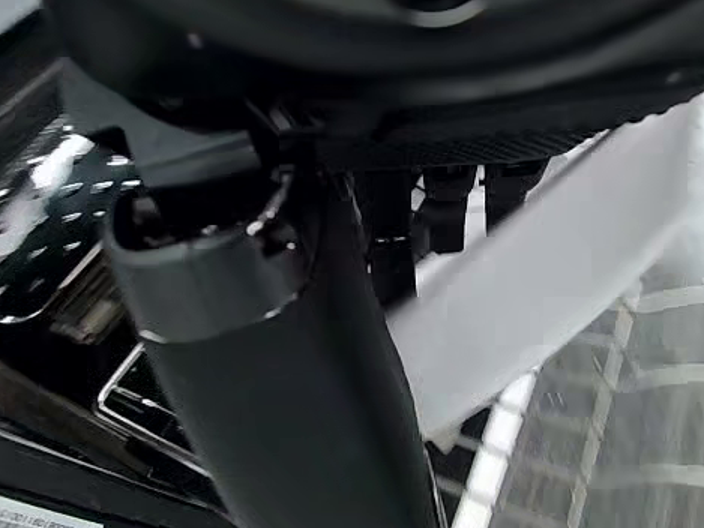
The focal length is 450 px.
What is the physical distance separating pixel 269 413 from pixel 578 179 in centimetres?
10.3

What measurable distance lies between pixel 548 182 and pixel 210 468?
4.04 inches

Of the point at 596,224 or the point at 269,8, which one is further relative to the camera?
the point at 596,224

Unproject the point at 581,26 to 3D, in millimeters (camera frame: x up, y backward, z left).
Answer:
(26, -48, -25)

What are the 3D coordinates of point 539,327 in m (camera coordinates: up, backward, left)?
(-0.020, -0.137, -0.059)

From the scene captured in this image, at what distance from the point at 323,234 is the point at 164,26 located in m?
0.028

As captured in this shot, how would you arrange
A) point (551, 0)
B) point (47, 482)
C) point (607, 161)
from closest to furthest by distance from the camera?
point (551, 0) → point (607, 161) → point (47, 482)

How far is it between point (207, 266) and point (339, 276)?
0.017 meters

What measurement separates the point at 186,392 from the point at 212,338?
0.010 metres

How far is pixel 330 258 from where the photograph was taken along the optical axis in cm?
6.2

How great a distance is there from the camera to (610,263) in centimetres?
14.8

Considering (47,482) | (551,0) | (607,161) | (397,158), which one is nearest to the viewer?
(551,0)

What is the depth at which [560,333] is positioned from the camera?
143 mm

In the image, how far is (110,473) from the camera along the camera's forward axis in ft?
0.619

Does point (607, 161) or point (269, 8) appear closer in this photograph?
point (269, 8)

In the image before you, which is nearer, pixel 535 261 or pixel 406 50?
pixel 406 50

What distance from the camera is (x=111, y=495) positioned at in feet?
0.622

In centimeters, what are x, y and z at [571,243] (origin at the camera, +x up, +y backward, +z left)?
(0.6, -13.8, -6.9)

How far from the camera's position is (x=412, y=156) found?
7.1 centimetres

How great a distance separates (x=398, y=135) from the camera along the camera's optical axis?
0.064m

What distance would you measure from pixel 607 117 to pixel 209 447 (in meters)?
0.073

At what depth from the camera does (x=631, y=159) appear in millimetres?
138

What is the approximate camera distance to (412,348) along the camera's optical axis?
0.134 metres
